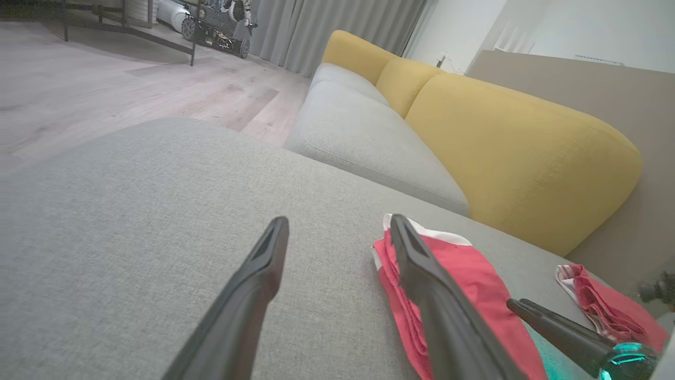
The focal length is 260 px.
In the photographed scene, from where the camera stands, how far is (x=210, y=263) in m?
0.215

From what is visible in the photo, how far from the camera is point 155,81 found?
4.644ft

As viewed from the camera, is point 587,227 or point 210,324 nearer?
point 210,324

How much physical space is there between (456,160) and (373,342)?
902 millimetres

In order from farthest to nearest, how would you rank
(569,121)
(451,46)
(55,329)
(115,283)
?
(451,46) > (569,121) > (115,283) > (55,329)

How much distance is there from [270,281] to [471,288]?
24.7 centimetres

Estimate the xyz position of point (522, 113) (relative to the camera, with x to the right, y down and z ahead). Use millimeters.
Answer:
(557, -265, 758)

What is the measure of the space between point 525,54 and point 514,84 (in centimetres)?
15.7

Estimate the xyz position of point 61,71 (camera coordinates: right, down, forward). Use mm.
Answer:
(-1265, -597, 1099)

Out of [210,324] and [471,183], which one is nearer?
[210,324]

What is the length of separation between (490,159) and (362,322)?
2.529 ft

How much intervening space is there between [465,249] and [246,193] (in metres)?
0.271

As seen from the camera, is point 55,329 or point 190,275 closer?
point 55,329

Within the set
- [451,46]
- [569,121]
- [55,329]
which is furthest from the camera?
[451,46]

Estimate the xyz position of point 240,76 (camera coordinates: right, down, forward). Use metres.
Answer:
(-0.832, -1.068, 2.181)

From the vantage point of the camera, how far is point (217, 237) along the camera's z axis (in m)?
0.238

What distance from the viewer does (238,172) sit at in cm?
33.8

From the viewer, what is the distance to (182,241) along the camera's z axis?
22.1 centimetres

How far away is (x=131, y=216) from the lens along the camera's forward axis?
224mm

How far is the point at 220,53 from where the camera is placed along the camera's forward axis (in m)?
2.678

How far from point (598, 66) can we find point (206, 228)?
4.359ft

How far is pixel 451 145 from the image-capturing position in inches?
40.38

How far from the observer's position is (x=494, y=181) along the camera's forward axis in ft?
2.471
